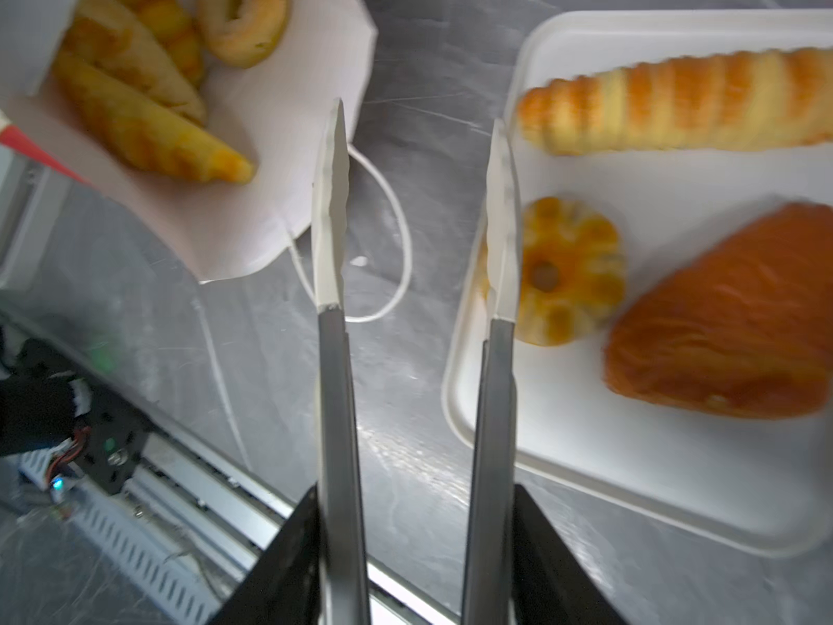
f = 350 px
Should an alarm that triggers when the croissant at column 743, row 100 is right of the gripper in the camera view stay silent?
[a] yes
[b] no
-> b
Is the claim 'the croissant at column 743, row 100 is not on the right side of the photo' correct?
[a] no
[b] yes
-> a
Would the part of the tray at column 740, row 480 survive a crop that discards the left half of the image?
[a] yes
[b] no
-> a
